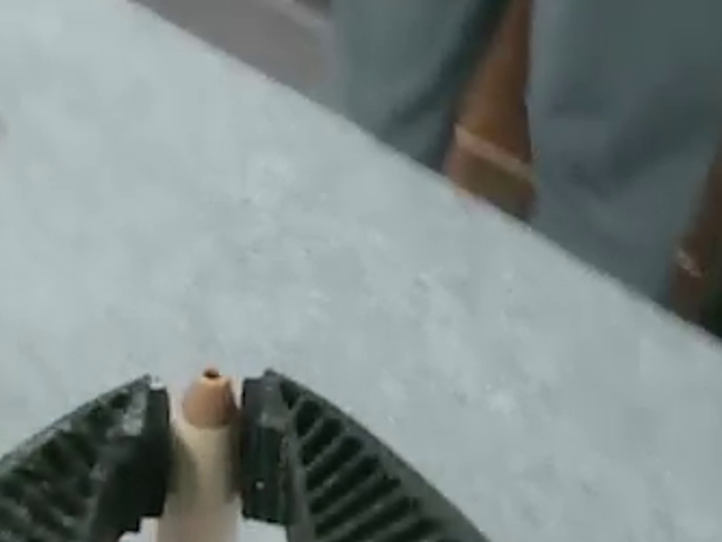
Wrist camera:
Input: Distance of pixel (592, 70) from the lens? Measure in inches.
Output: 28 inches
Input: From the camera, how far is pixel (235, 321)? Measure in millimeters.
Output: 496 millimeters
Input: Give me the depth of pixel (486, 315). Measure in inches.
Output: 21 inches
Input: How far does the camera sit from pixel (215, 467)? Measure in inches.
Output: 5 inches
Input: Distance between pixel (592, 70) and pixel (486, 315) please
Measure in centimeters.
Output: 27 centimeters
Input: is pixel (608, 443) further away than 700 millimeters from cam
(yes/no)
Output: no
